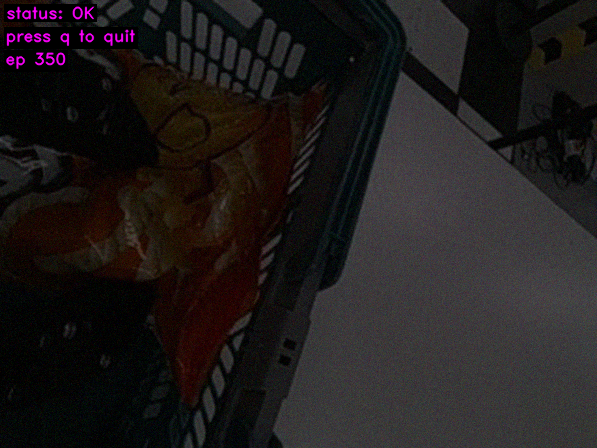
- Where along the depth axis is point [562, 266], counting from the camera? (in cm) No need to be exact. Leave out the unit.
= 54
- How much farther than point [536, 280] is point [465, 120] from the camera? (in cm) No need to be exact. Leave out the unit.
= 131
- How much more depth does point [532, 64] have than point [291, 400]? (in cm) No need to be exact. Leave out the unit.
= 194
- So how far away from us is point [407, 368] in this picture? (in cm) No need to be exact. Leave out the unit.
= 37
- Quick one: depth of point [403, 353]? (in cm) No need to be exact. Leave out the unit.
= 37
